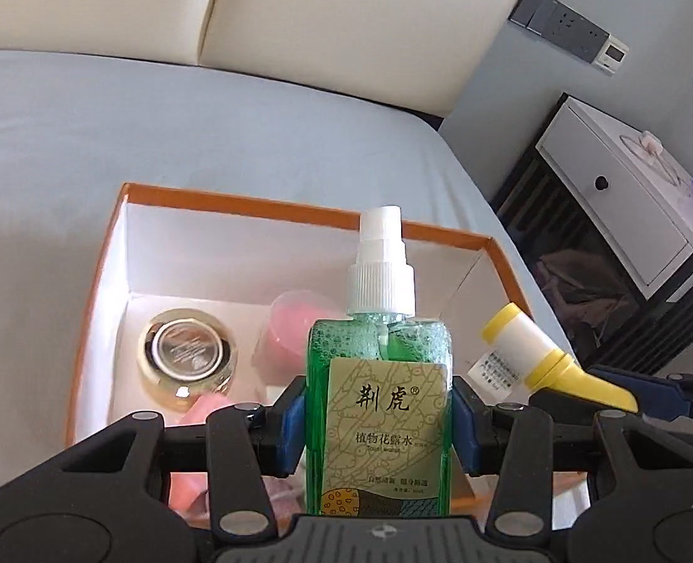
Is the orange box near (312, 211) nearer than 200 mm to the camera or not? No
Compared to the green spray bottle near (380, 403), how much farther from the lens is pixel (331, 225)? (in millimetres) 223
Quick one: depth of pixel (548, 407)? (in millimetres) 168
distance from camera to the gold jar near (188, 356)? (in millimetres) 313
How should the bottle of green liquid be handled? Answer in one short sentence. Hold it upright by its body and avoid pressing the spray top.
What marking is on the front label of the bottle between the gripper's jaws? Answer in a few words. Dark Chinese characters
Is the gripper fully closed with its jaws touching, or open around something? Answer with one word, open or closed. Open
